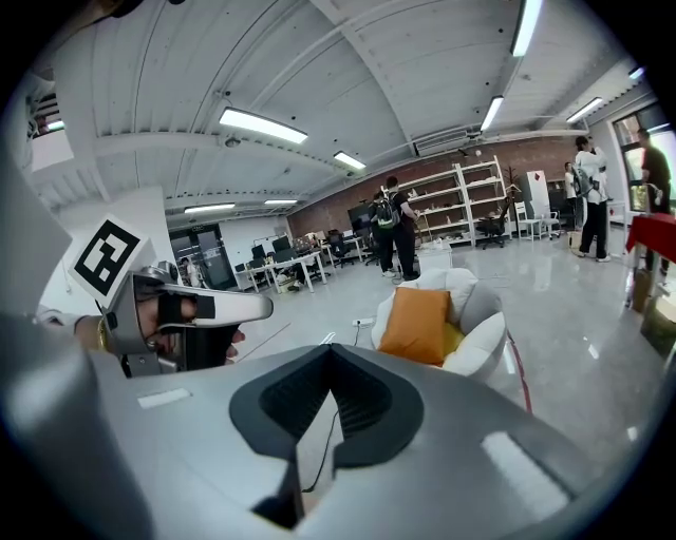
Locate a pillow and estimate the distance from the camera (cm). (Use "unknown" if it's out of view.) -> 415,325, 86 centimeters
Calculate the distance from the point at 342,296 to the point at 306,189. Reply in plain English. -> It comes to 429 centimeters.
